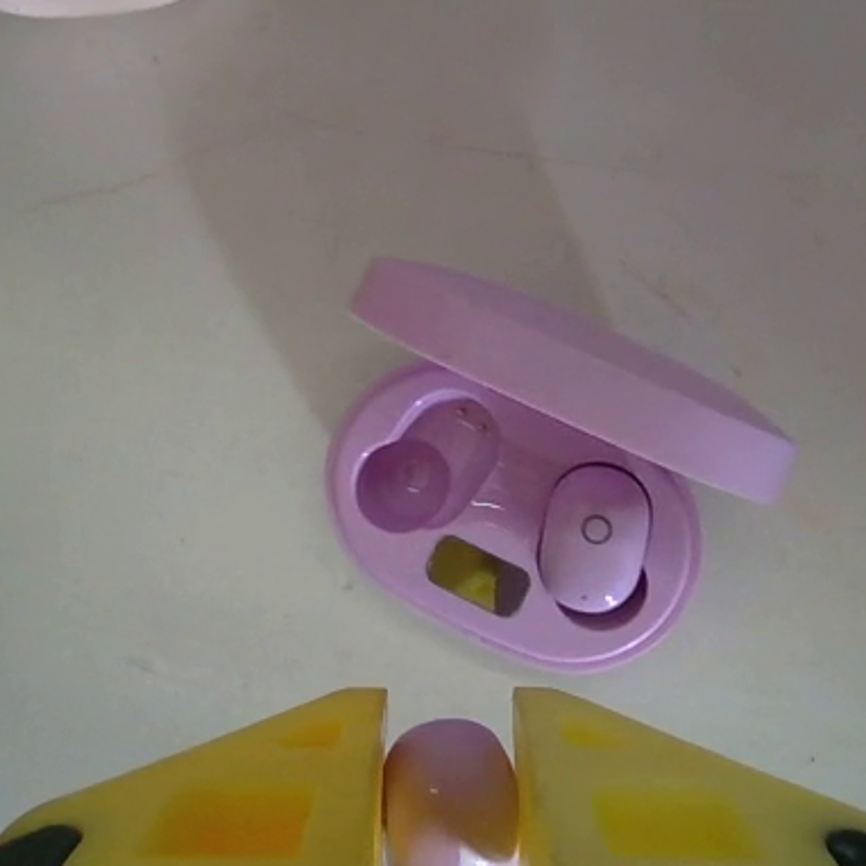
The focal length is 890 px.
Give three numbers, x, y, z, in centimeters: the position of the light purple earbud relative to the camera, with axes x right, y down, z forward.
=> (2.2, 1.5, 12.8)
